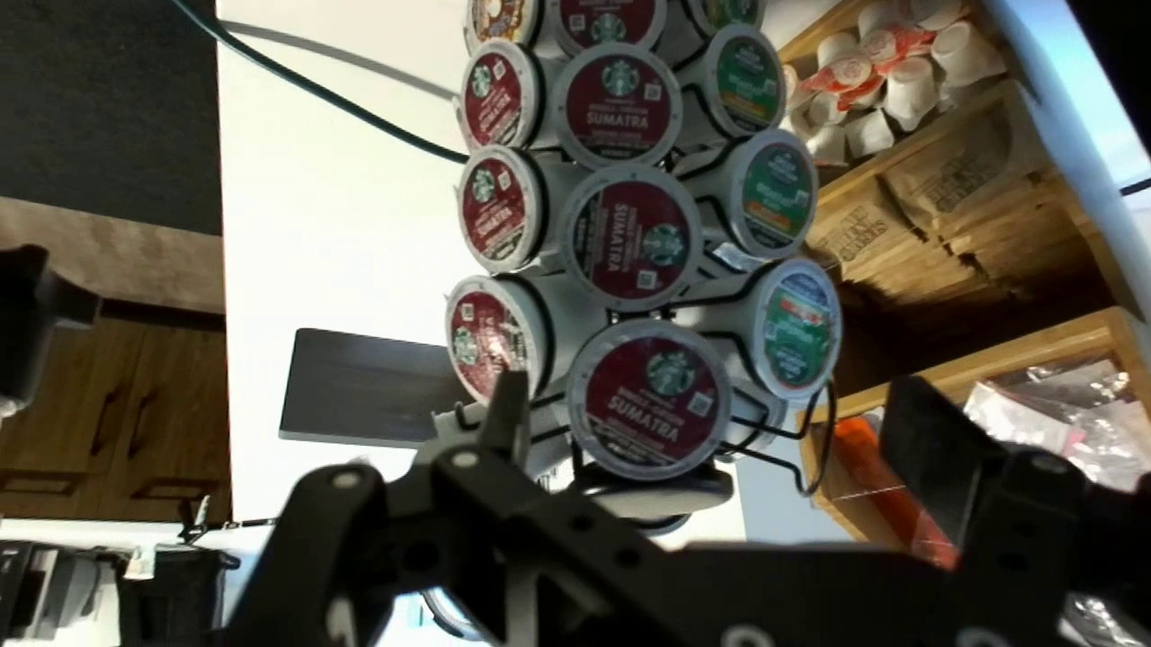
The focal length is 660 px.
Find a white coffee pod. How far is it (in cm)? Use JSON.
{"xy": [617, 100], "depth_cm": 24.8}
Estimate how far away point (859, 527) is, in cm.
37.2
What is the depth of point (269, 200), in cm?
61.2
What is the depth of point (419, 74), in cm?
48.2
